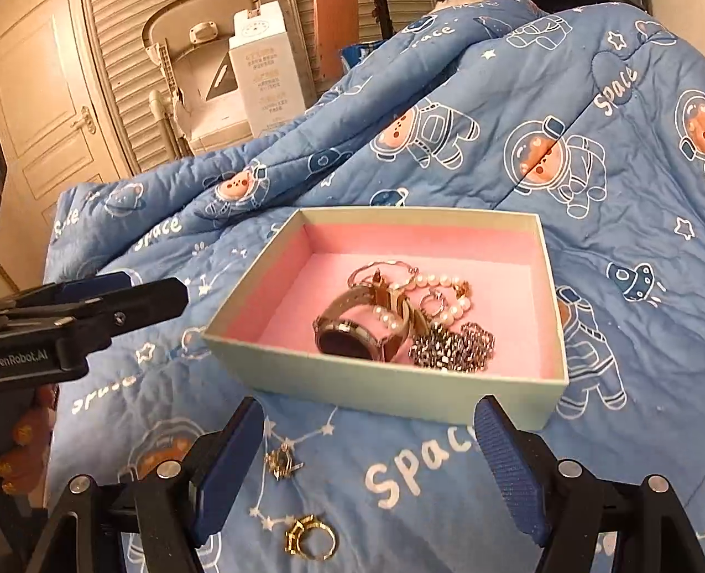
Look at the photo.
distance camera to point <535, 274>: 21.9 centimetres
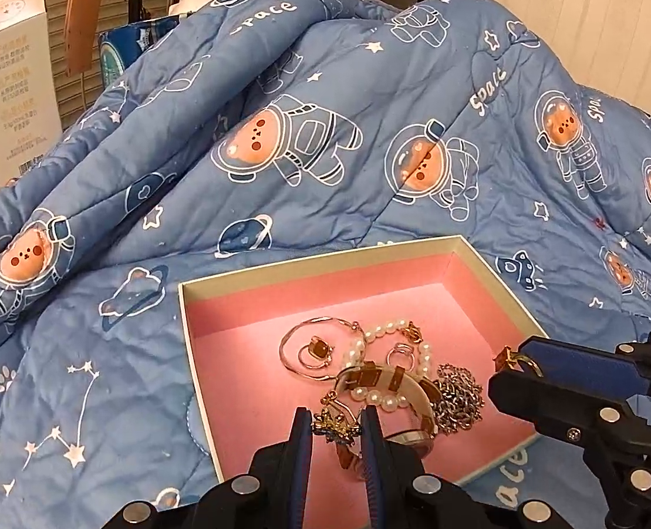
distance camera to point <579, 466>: 16.5 centimetres
